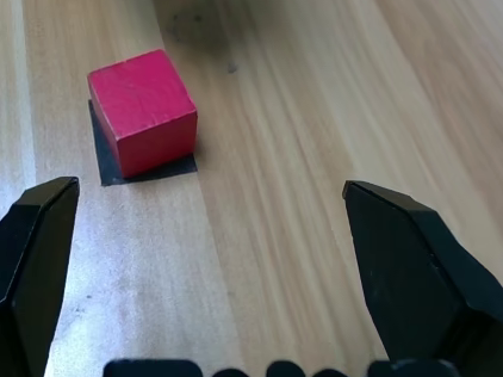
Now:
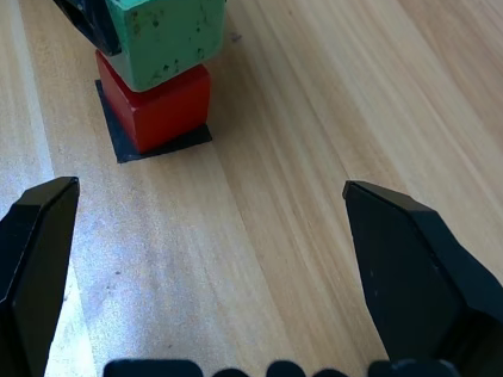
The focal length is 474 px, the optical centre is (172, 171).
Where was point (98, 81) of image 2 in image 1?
[90, 101]
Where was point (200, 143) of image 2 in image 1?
[185, 173]
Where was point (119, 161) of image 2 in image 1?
[103, 184]
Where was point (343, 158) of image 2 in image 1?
[326, 201]
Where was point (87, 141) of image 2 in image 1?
[74, 161]
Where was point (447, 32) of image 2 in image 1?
[444, 81]
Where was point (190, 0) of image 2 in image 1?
moved
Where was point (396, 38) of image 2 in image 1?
[392, 83]
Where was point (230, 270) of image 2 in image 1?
[200, 304]
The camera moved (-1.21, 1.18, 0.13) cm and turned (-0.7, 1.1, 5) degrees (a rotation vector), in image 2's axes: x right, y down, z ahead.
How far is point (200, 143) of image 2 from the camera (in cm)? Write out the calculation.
Match in image 1: (185, 173)
Lens distortion: small
Corrected for the turn = (185, 173) rotated by (0.7, -1.1, -5) degrees = (176, 166)
Disparity in x = 176 - 200 = -24 px
Pixels from centre = 176 - 172 = 4 px
Depth = (focal length · move right - pixels from centre · move ahead) / disparity = (474 · (-1.21) - 4 · 0.13) / (-24) = (-573.54 - 0.52) / (-24) = -574.06 / (-24) = 23.9 cm
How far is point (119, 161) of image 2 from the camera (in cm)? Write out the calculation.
Match in image 1: (103, 184)
Lens distortion: small
Corrected for the turn = (103, 184) rotated by (0.7, -1.1, -5) degrees = (95, 185)
Disparity in x = 95 - 119 = -24 px
Pixels from centre = 95 - 172 = -77 px
Depth = (focal length · move right - pixels from centre · move ahead) / disparity = (474 · (-1.21) - (-77) · 0.13) / (-24) = (-573.54 - (-10.01)) / (-24) = -563.53 / (-24) = 23.5 cm
